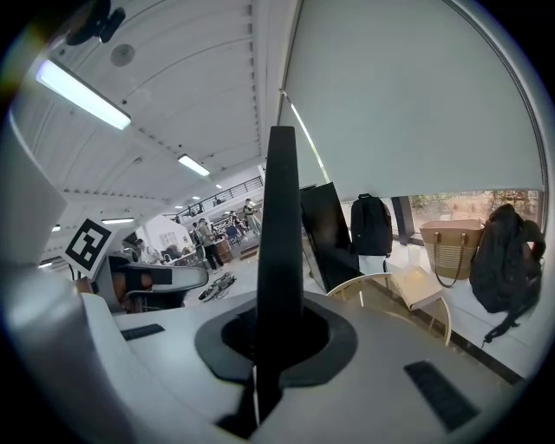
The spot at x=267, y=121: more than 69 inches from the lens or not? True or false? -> true
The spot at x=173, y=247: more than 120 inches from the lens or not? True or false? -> true
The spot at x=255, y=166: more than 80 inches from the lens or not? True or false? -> true
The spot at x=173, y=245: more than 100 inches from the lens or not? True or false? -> true
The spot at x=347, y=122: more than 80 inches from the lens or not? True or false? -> false
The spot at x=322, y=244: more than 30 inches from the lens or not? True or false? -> true
